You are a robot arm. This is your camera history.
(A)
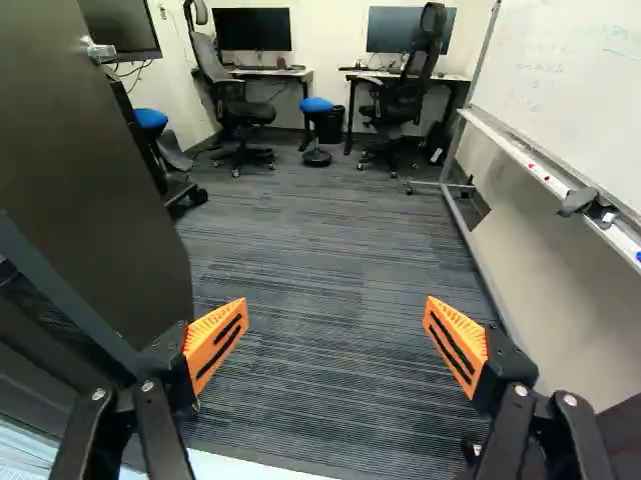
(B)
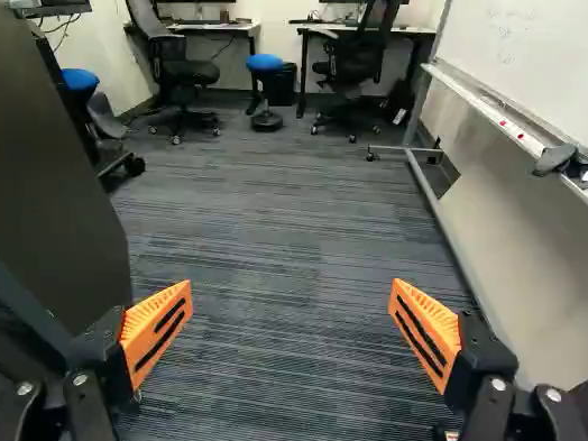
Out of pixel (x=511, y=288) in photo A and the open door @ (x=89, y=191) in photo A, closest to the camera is the open door @ (x=89, y=191) in photo A.
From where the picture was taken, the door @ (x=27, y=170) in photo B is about 57 cm away.
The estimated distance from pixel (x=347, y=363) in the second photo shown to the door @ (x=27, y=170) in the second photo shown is 108 cm.
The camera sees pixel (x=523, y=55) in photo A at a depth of 106 cm.
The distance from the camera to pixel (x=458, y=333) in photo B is 13 cm.
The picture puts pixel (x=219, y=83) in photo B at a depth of 328 cm.
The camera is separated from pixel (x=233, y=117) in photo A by 202 cm.
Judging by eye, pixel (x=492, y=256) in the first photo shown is 134 cm from the camera.
